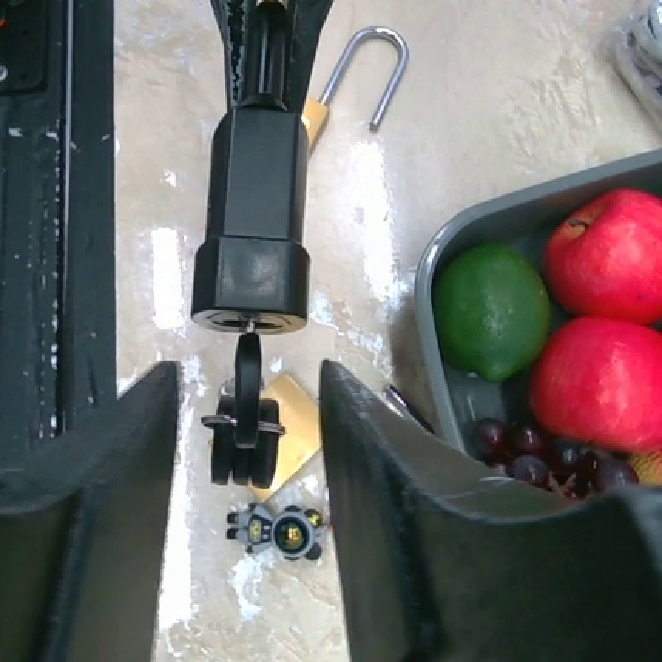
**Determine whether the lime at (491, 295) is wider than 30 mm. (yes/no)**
Yes.

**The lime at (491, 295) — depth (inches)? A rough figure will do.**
I'd say 13 in.

